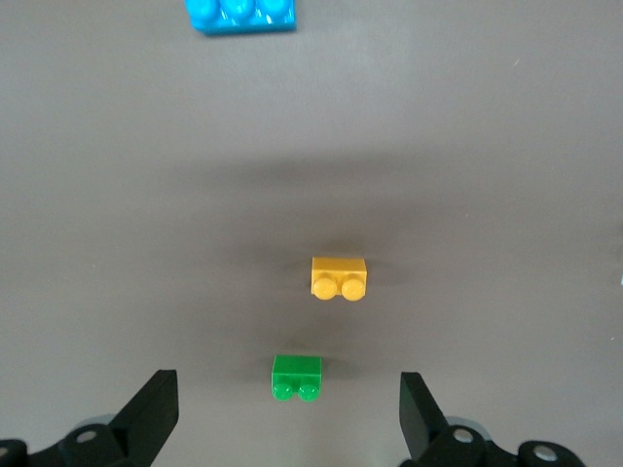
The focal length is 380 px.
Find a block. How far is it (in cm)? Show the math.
Location: (212, 17)
Endpoints: (190, 17), (295, 17)
Span in pixels = 295 - 190 = 105 px
Actual span ≈ 9.2 cm
Depth = focal length · actual span / span in pixels = 380 · 9.2 / 105 = 33.3 cm
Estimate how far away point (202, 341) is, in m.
0.495
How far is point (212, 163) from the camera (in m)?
0.415
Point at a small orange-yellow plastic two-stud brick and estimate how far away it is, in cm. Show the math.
Location: (336, 276)
Endpoints: (311, 279), (366, 279)
Span in pixels = 366 - 311 = 55 px
Actual span ≈ 6.1 cm
Depth = focal length · actual span / span in pixels = 380 · 6.1 / 55 = 42.1 cm
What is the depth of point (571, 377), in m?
0.518
